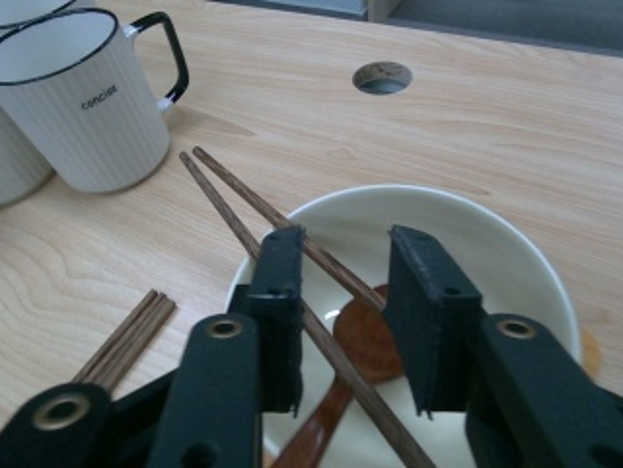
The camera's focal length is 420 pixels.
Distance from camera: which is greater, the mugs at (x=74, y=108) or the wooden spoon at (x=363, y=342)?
the mugs
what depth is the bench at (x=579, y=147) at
~27.9 cm
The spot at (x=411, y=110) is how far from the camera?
~32.5 cm
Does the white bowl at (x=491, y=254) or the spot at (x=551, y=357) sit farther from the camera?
the white bowl at (x=491, y=254)
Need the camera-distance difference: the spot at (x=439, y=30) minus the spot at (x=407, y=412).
~133.1 cm
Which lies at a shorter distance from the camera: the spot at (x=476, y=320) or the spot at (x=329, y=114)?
the spot at (x=476, y=320)
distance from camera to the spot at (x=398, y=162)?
~29.1 cm
